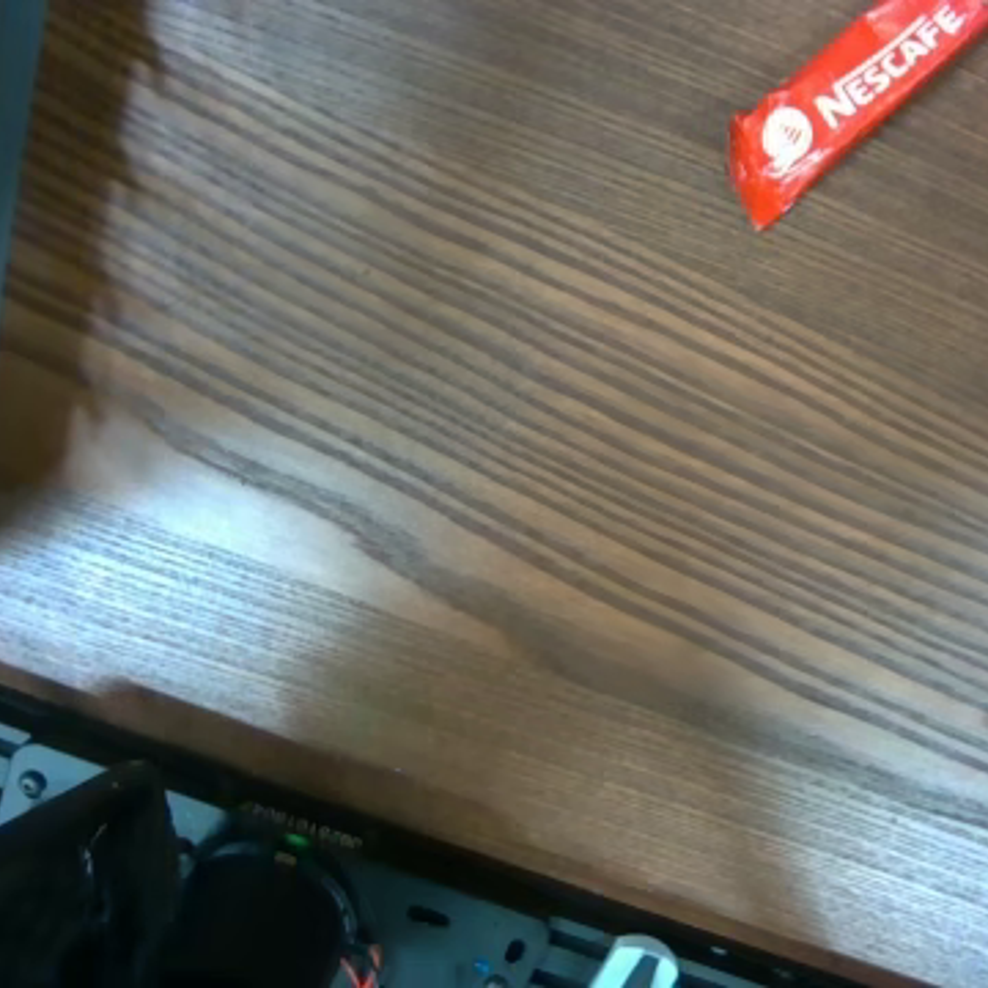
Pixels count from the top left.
Is the red Nescafe stick sachet on the gripper's right or left side?
=> I'd say right.
Should the gripper go up or down in the onboard camera view so it's aimed squarely at the red Nescafe stick sachet?
=> Should be up.
How far forward until the jaws are level with the red Nescafe stick sachet? Answer in m. No need to be exact.
=> About 0.22 m, forward only.
